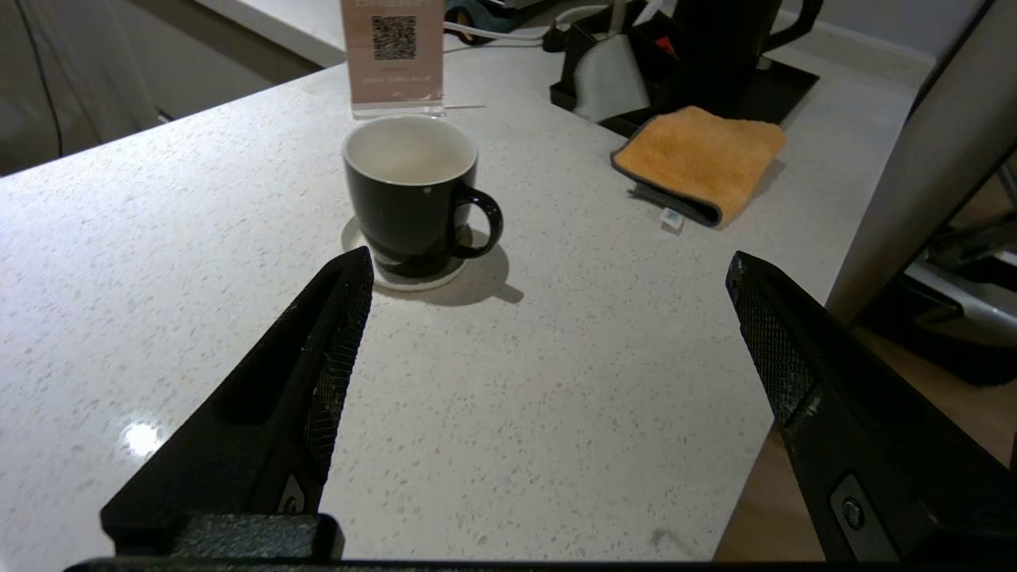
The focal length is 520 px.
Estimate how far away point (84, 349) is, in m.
0.327
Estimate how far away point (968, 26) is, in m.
0.731
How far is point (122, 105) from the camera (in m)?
1.315
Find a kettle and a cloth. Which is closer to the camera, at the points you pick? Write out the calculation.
Kettle: pixel (732, 36), depth ~ 65.1 cm
Cloth: pixel (702, 158), depth ~ 52.6 cm
Comparison: 52.6 < 65.1
Closer: cloth
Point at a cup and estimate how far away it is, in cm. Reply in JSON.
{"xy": [412, 195], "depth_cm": 33.3}
